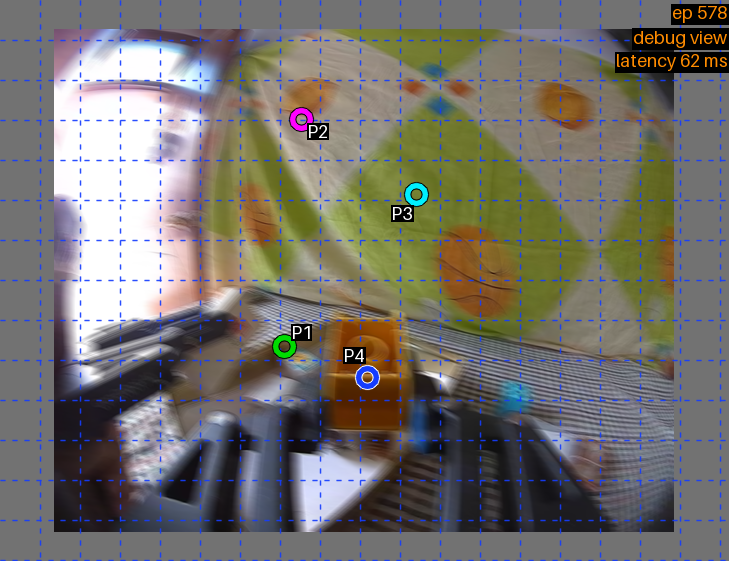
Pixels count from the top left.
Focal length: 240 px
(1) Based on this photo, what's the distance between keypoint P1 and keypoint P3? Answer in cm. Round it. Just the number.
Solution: 32
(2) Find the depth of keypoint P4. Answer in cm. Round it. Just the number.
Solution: 9
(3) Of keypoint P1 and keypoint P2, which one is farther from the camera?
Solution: keypoint P2
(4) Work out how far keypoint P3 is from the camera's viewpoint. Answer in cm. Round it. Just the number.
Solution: 38
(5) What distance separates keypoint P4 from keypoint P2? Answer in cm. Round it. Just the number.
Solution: 56
